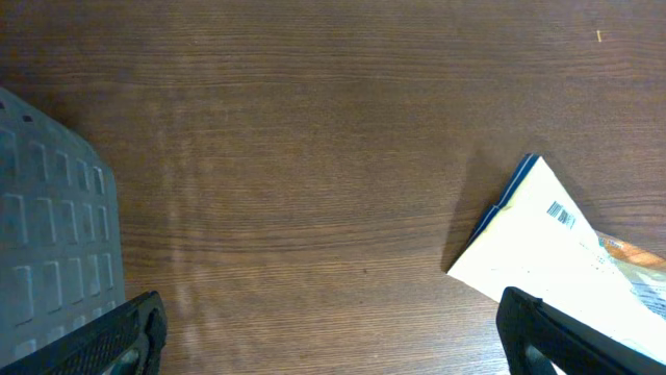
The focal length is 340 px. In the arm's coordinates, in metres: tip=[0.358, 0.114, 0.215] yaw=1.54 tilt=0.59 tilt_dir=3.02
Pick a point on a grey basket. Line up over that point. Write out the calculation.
Grey basket: pixel (60, 261)
Where the gripper would land: (317, 255)
Offset right in the picture ≈ -0.165 m
Offset up in the picture ≈ 0.001 m
Picture right, in the arm's axes = (cos(yaw), sin(yaw)) = (cos(1.54), sin(1.54)) = (0.031, 1.000)
Picture up, in the arm's axes = (-sin(yaw), cos(yaw)) = (-1.000, 0.031)
Move = offset right × picture right + offset up × picture up = -0.165 × (0.031, 1.000) + 0.001 × (-1.000, 0.031) = (-0.006, -0.165) m
Goal = tip + move = (0.358, 0.114) + (-0.006, -0.165) = (0.352, -0.051) m
Length of the move = √((-0.006)² + (-0.165)²) = 0.165 m
Lined up already (within 0.02 m)? 0.165 ≥ 0.02, so no
